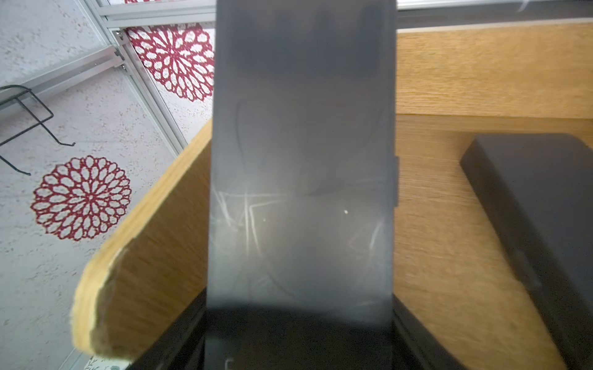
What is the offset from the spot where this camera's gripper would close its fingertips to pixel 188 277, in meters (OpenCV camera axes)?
(-0.051, -0.008, 0.004)

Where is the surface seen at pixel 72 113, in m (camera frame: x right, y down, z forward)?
(-0.430, -0.125, 0.402)

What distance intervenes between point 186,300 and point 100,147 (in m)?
0.54

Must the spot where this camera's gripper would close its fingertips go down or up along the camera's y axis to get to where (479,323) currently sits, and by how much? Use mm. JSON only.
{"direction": "down", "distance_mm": 19}

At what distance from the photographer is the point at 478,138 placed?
163 millimetres

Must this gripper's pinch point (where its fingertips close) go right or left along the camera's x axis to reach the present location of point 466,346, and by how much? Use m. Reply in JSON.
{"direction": "right", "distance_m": 0.086}

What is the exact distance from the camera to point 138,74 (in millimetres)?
477

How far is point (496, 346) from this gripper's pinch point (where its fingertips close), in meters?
0.10

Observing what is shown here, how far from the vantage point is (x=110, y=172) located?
1.608ft

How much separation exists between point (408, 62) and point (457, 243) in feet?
0.53

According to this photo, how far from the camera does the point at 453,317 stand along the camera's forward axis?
0.11 m

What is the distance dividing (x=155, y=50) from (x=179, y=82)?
0.225ft

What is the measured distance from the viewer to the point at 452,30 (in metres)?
0.18

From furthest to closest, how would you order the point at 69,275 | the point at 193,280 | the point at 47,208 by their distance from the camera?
the point at 69,275, the point at 47,208, the point at 193,280

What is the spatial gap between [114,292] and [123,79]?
0.59m

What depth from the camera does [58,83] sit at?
364 millimetres

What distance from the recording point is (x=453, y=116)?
0.22 m

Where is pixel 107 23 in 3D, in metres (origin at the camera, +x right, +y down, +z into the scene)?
(-0.367, -0.293, 0.408)

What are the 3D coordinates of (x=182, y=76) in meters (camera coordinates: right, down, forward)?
(-0.254, -0.225, 0.473)

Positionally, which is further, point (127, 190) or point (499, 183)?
point (127, 190)

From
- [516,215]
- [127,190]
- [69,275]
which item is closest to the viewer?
[516,215]

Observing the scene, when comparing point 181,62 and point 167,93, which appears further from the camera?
point 167,93

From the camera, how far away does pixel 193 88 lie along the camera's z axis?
0.49m

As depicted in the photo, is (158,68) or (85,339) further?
(158,68)

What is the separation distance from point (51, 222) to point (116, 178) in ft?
0.45

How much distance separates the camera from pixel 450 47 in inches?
7.39

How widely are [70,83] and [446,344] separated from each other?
0.60 metres
